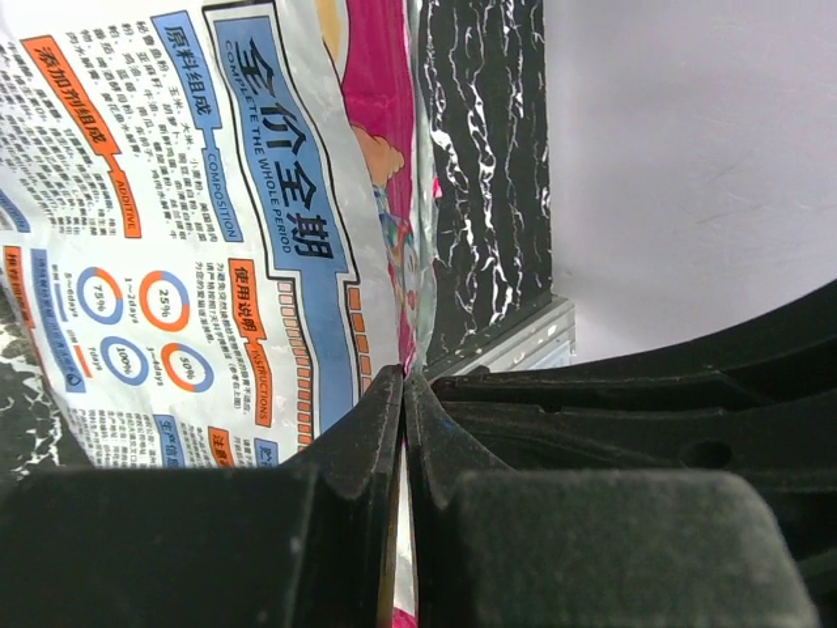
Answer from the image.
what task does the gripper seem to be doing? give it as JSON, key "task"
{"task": "gripping the edge of a printed plastic package"}
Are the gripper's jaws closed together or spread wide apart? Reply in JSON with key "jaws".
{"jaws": "closed together"}
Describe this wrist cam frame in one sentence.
A dark gripper is at the edge of a white and magenta plastic package printed with Chinese and English text, on a black surface with white marble-like veins, with a plain pale area at upper right.
How much reach is still needed along the approach axis to get level with the bag at (198, 196)? Tell me briefly.
6.1 centimeters ahead.
aim check on the bag at (198, 196), tolerance 5 centimeters
Answer yes or no.
no
